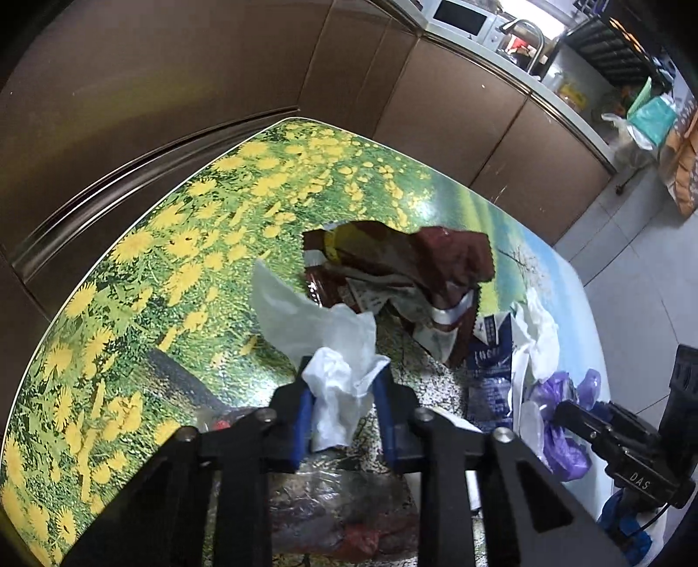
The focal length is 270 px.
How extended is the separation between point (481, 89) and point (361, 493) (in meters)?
1.11

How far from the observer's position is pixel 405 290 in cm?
13.8

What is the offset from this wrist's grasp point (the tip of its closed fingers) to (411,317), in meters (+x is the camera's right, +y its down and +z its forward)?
(0.040, -0.021, 0.028)

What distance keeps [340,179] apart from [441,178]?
18.1 cm

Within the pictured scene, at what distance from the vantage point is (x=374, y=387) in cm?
10.3

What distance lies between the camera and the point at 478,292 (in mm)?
130

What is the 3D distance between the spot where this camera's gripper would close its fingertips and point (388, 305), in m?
0.05

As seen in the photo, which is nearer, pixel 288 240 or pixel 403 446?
pixel 403 446

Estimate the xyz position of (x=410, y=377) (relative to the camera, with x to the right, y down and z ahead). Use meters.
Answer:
(0.040, 0.052, 0.159)

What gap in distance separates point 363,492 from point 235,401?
0.266 feet

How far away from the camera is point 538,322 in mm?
198

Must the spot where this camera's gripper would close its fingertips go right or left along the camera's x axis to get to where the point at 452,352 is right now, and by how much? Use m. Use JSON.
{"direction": "right", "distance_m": 0.062}

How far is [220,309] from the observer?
14.6cm

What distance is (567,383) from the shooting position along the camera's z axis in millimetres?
148

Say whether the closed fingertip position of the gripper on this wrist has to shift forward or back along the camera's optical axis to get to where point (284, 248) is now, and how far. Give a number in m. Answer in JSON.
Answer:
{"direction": "forward", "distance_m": 0.057}

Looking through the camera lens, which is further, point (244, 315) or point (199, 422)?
point (244, 315)

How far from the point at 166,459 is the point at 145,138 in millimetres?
354

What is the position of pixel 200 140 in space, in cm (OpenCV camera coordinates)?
(-21.3, -22.6, 30.6)

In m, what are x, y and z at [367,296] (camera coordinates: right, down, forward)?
(0.013, 0.002, 0.157)

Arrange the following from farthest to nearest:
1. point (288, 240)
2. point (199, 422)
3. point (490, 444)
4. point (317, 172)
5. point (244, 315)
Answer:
point (317, 172) → point (288, 240) → point (244, 315) → point (199, 422) → point (490, 444)

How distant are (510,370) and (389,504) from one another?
103 mm

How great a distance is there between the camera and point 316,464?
0.11 meters

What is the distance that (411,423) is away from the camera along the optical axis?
0.08m

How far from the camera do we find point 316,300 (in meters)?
0.16

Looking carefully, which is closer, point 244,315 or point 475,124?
point 244,315

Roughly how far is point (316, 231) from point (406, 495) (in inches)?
6.36

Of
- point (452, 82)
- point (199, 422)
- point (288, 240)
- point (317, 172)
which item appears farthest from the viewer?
point (452, 82)
